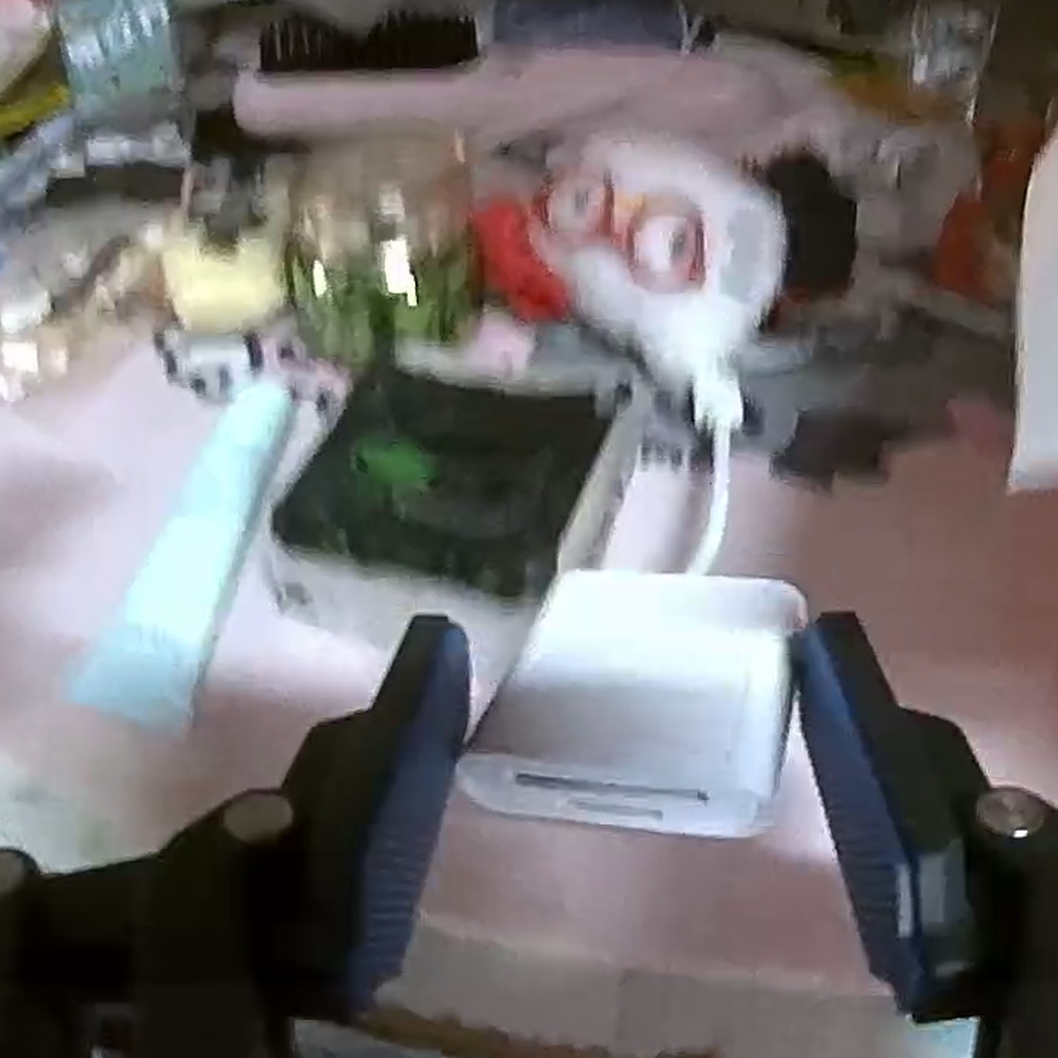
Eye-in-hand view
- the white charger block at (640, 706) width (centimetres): 3.7
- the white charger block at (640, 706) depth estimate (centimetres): 11.6
